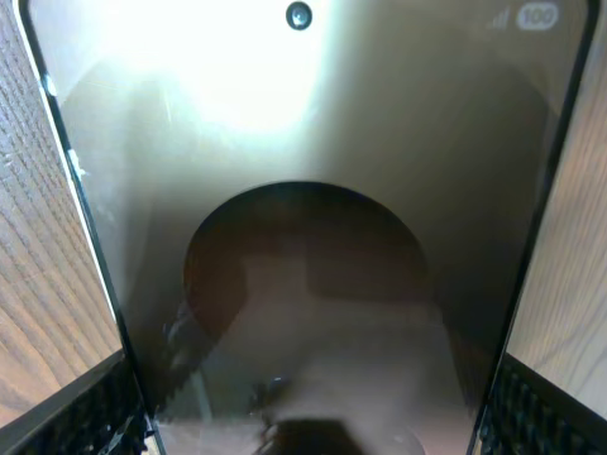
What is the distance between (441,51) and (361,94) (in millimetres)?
14

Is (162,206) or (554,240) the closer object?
(162,206)

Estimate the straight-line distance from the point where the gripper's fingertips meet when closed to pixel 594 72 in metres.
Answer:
0.21

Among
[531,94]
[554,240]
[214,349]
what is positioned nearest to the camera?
[531,94]

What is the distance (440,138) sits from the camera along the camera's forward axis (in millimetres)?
70

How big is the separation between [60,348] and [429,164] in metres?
0.23

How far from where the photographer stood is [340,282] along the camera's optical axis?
3.21 inches

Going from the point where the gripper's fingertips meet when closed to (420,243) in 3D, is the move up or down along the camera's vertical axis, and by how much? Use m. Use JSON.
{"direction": "up", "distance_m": 0.031}

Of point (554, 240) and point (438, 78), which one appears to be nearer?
point (438, 78)

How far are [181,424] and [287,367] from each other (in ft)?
0.10

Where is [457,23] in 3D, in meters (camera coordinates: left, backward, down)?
(-0.024, -0.063, -0.032)

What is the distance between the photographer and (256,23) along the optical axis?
0.07 meters

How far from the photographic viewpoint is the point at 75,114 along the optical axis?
7.3cm

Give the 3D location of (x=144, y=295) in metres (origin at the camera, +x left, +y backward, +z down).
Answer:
(0.032, -0.085, 0.014)

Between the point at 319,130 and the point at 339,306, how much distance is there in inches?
1.40

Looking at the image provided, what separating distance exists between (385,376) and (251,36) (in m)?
0.07

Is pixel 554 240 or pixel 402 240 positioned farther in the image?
pixel 554 240

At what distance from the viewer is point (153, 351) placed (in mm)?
91

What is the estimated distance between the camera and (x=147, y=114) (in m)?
0.07

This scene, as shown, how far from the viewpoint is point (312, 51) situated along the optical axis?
2.62 inches

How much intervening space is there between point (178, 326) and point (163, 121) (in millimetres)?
42

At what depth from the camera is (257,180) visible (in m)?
0.07

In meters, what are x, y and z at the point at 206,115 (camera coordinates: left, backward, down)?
(0.017, -0.071, -0.019)

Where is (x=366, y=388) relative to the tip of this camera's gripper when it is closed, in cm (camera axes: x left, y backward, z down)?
(-1.0, 0.4, 0.2)

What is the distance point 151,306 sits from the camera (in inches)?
3.39

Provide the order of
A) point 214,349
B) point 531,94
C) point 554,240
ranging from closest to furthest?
point 531,94 < point 214,349 < point 554,240

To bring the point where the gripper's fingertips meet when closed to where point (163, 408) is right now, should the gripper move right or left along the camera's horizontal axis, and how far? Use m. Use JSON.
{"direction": "left", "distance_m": 0.036}
